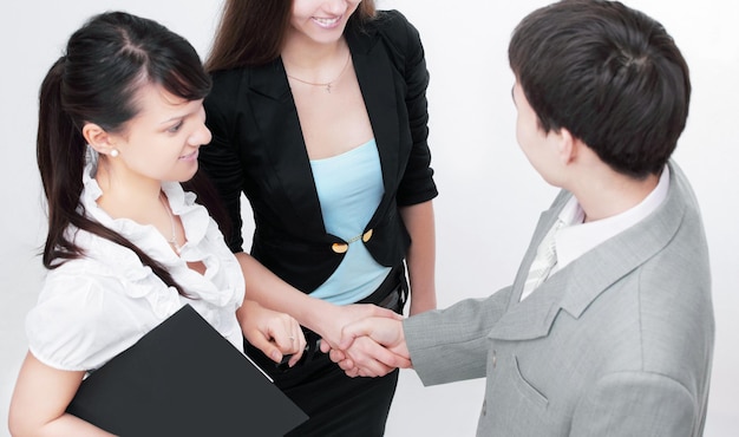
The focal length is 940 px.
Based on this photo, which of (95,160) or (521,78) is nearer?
(521,78)

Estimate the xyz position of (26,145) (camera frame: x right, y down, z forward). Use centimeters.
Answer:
(-135, -29, 371)

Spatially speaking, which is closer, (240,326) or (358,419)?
(240,326)

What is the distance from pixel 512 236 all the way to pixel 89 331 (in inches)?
93.3

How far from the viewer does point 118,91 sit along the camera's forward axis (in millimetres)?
1477

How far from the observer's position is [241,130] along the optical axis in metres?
1.88

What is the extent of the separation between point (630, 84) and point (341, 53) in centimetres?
93

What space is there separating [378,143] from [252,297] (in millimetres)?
435

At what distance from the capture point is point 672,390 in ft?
3.79

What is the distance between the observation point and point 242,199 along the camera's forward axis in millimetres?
3684

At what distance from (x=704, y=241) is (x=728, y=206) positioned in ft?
7.32

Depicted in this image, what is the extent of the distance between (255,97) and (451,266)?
1.78m

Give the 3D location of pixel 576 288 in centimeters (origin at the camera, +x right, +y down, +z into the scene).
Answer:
(29, 10, 131)

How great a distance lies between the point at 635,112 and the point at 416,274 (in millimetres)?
1215

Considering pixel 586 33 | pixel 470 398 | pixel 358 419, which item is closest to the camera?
pixel 586 33

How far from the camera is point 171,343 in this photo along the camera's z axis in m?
1.46

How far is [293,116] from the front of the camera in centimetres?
191

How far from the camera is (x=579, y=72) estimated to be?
1218 mm

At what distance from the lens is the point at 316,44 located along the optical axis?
196cm

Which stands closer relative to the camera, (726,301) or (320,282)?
(320,282)

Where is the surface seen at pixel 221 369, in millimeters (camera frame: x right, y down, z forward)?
(-241, 244, 1529)

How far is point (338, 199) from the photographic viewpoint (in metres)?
1.96

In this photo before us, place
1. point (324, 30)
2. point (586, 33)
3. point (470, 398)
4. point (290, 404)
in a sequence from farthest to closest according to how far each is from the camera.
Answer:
point (470, 398), point (324, 30), point (290, 404), point (586, 33)
